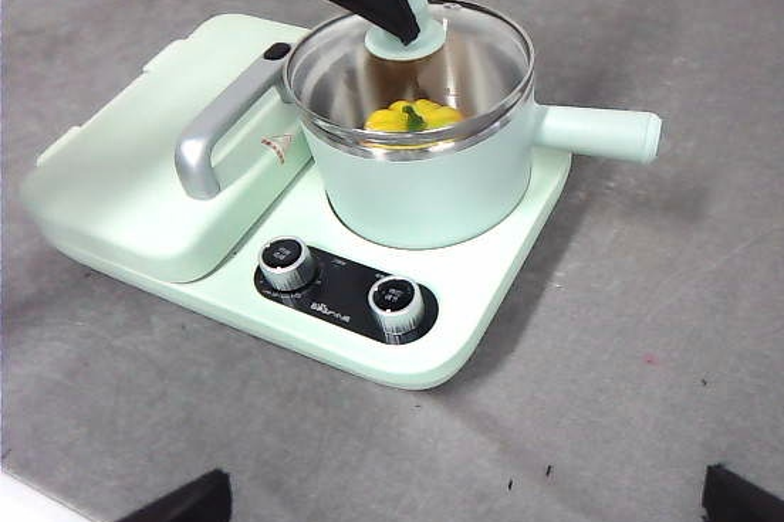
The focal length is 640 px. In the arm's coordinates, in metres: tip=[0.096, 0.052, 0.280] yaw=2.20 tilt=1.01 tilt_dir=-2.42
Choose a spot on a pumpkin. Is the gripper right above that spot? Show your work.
Pumpkin: at (405, 119)
Going straight down, the gripper lands: below the picture
Error right in the picture ≈ -0.065 m
Error up in the picture ≈ 0.332 m
Picture right, in the arm's axes = (cos(yaw), sin(yaw)) = (cos(2.20), sin(2.20)) = (-0.589, 0.808)
Picture up, in the arm's axes = (-sin(yaw), cos(yaw)) = (-0.808, -0.589)
Move = error right × picture right + error up × picture up = -0.065 × (-0.589, 0.808) + 0.332 × (-0.808, -0.589) = (-0.230, -0.248) m
Goal = tip + move = (0.096, 0.052) + (-0.230, -0.248) = (-0.134, -0.196) m
Length of the move = √((-0.230)² + (-0.248)²) = 0.338 m
Lined up (within 0.02 m)? 0.338 ≥ 0.02, so no
